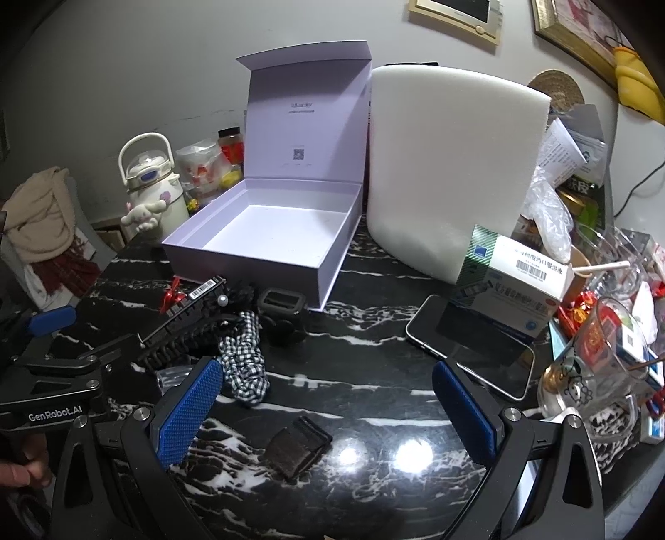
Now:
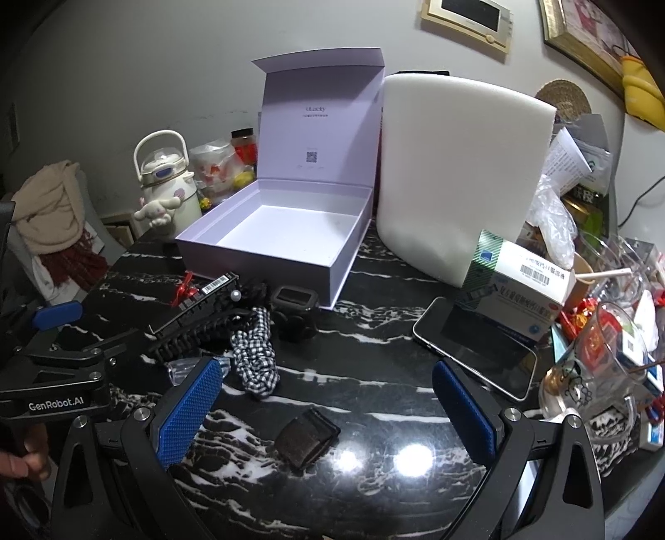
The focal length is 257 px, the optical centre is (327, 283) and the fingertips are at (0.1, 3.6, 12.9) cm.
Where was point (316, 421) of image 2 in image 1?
[306, 431]
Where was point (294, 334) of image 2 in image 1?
[283, 338]
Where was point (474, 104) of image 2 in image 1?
[464, 96]
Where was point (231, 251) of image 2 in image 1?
[217, 254]
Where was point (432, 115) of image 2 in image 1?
[421, 108]
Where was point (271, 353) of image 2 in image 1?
[259, 359]
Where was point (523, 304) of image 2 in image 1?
[519, 300]
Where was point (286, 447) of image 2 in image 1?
[277, 458]
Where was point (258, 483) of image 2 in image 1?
[252, 492]
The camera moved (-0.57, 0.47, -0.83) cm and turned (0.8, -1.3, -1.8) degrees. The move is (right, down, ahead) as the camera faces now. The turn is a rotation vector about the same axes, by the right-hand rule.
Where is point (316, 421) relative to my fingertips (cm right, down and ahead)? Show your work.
In image 1: (306, 431)
Lens distortion: too large to triangulate
Estimated depth ≈ 15.4 cm
Right of the camera ≈ -0.8 cm
Down from the camera ≈ 9.3 cm
From the fingertips = (right, down, depth) - fingertips = (-0.8, 9.3, 15.4) - (0.1, 3.6, 12.9) = (-0.9, 5.7, 2.5) cm
Would closing now pinch that exact spot? no
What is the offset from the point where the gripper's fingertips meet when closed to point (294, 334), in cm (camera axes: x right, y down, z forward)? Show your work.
In image 1: (283, 338)
Lens distortion: small
Corrected for the turn = (283, 338) rotated by (-0.8, 1.3, 1.8) degrees = (287, 340)
Disparity in x = 287 - 294 = -7 px, too small to triangulate
Estimated depth ≈ 24.4 cm
Right of the camera ≈ -3.2 cm
Down from the camera ≈ 5.0 cm
From the fingertips = (right, down, depth) - fingertips = (-3.2, 5.0, 24.4) - (0.1, 3.6, 12.9) = (-3.3, 1.4, 11.5) cm
Would closing now pinch that exact spot? no
